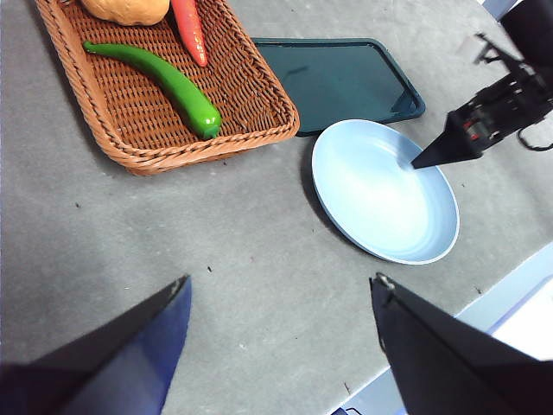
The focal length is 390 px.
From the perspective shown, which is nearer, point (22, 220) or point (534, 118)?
point (22, 220)

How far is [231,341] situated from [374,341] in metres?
0.142

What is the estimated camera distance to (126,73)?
0.409 m

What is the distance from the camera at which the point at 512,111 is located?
39.9 centimetres

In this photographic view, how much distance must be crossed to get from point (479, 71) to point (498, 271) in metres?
0.444

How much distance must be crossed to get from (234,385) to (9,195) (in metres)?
0.232

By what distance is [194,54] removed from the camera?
442 mm

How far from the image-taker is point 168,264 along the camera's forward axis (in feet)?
1.100

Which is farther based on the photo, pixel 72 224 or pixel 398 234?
pixel 398 234

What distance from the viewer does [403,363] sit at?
0.106m

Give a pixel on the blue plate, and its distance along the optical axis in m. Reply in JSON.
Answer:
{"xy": [380, 217], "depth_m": 0.462}

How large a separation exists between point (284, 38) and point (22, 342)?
48.4 cm

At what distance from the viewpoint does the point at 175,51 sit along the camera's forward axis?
17.76 inches

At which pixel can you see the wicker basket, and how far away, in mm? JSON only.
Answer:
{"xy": [260, 113], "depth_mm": 419}

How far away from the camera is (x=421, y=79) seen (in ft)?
2.162

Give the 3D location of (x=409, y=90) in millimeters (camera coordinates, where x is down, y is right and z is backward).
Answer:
(-184, 198, -615)

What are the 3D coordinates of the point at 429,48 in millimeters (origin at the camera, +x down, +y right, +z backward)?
(-293, 268, -726)

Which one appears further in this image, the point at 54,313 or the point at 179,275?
the point at 179,275

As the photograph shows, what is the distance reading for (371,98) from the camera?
0.570 m
